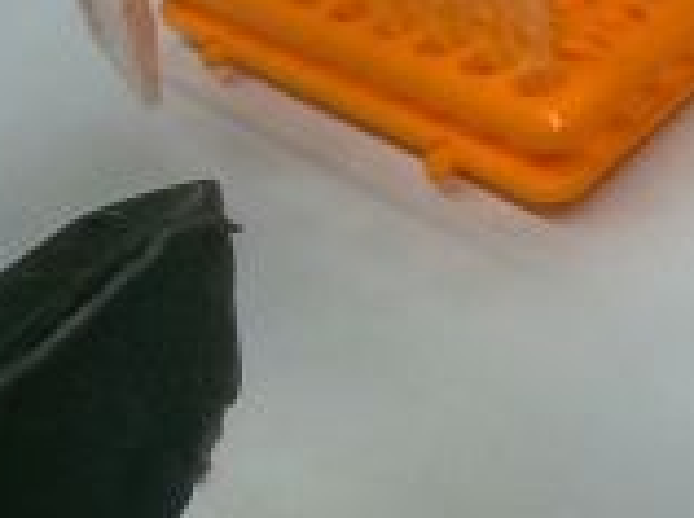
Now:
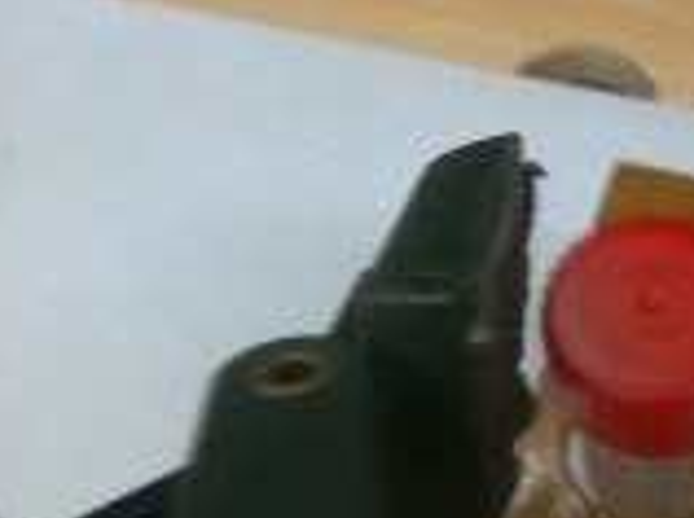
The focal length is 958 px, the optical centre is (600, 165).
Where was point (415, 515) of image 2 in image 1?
on the gripper
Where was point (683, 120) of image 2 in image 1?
out of view
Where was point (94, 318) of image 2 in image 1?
out of view
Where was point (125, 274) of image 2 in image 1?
out of view
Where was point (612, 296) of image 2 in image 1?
out of view
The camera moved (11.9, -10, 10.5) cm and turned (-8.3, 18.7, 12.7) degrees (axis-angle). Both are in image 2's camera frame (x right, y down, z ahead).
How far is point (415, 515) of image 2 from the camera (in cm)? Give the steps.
Same point in image 1: it moves with the camera, so can't triangulate
Estimated depth ~ 7.7 cm
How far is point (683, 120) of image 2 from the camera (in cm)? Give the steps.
Same point in image 1: out of view, so can't triangulate
Estimated depth ~ 27.8 cm
